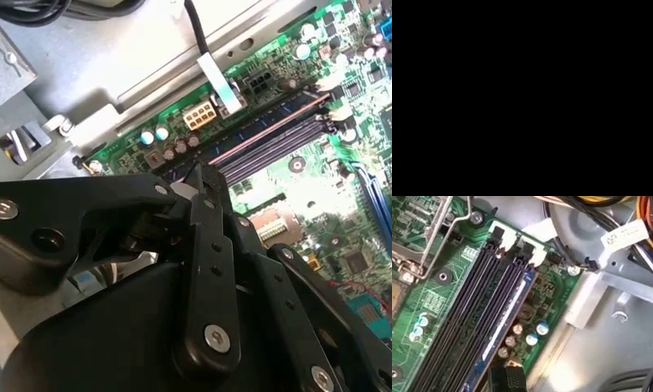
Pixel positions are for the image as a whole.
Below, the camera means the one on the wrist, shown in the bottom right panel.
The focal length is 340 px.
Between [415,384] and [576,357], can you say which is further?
[576,357]

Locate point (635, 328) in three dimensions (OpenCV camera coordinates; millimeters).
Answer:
(81, 24, 261)

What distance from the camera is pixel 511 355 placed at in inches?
8.99

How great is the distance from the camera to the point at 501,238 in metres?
0.199

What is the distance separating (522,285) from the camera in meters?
0.202

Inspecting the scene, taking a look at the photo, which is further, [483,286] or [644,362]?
[644,362]

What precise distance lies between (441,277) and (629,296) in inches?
4.83

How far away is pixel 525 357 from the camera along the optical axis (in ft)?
0.773

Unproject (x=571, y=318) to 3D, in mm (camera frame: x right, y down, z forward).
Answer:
(33, 17, 242)

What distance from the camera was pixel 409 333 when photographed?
0.721ft

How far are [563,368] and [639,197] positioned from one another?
131 mm

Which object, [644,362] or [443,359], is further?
[644,362]

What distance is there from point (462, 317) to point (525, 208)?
0.272 feet

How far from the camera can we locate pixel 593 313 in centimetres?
25.4

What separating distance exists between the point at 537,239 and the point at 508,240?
0.095 ft

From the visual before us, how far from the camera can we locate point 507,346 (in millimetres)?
225

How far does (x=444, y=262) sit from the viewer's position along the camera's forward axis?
0.704ft
